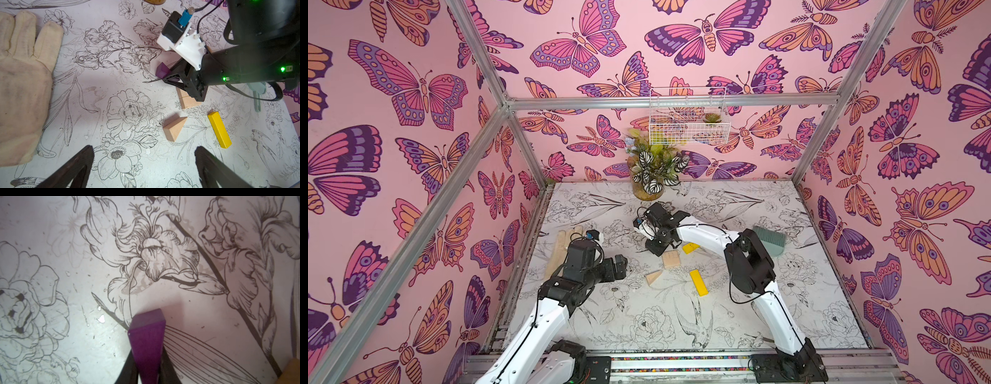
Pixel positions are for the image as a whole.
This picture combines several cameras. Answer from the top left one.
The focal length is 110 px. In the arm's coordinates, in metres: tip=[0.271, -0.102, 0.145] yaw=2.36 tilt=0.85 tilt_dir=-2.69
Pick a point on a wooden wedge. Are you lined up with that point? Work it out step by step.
Wooden wedge: pixel (174, 128)
Going straight down, the gripper lands at: (121, 139)
Offset right in the image ≈ 0.109 m
Offset up in the image ≈ 0.019 m
Image right, in the arm's axes = (cos(yaw), sin(yaw)) = (cos(2.36), sin(2.36)) = (-0.710, 0.704)
Image up, in the arm's axes = (-sin(yaw), cos(yaw)) = (-0.704, -0.710)
Move = offset right × image right + offset up × image up = 0.109 × (-0.710, 0.704) + 0.019 × (-0.704, -0.710) = (-0.091, 0.063) m
New position = tip + move = (0.271, -0.102) + (-0.091, 0.063) = (0.180, -0.039) m
Length of the move = √((-0.091)² + 0.063²) = 0.111 m
Lined up (within 0.02 m)? 0.111 ≥ 0.02, so no
